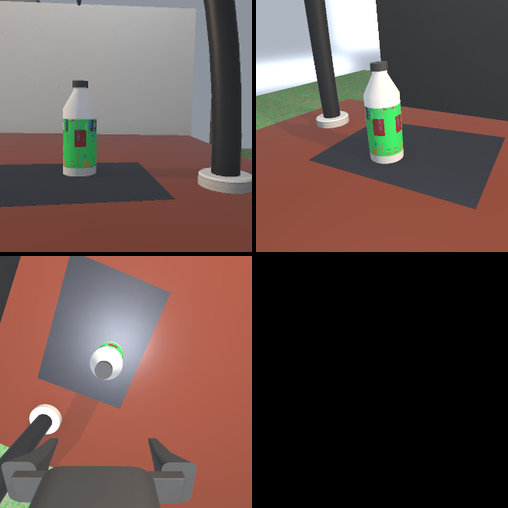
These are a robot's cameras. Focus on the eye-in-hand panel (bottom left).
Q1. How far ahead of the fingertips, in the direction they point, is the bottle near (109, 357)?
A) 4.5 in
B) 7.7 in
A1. B

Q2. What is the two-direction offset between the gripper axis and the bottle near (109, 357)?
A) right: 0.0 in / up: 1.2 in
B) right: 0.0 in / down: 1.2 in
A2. A

